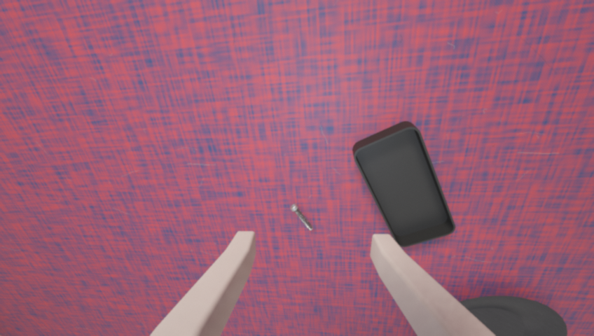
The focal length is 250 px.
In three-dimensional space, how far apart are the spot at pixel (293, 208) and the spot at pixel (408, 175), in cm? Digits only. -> 12.5
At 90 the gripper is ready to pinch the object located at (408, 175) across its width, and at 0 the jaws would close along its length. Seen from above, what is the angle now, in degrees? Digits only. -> 60
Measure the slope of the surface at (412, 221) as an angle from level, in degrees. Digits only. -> 0
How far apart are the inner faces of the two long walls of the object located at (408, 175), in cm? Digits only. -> 5.8
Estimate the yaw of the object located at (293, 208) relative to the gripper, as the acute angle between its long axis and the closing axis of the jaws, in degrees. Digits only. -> 54
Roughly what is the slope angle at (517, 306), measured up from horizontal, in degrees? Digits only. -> 16
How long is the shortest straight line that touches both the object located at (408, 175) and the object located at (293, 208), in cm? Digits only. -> 7.9
